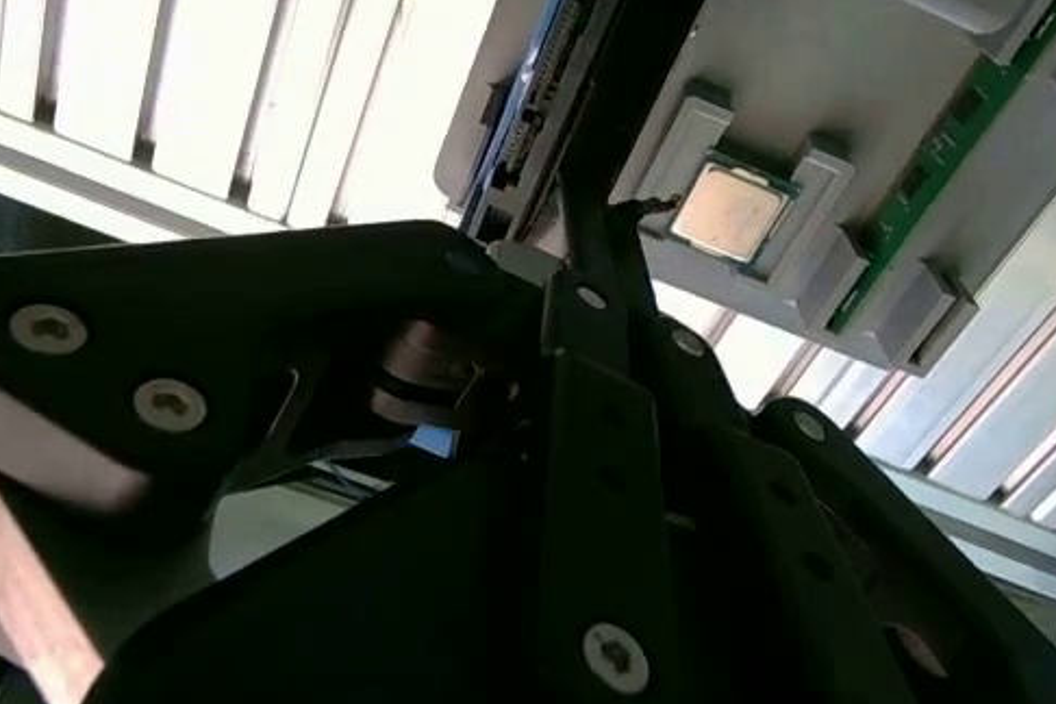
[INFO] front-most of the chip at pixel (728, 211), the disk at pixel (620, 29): The disk.
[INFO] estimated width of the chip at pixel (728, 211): 0.031 m.
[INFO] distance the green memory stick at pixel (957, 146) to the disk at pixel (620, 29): 0.180 m.
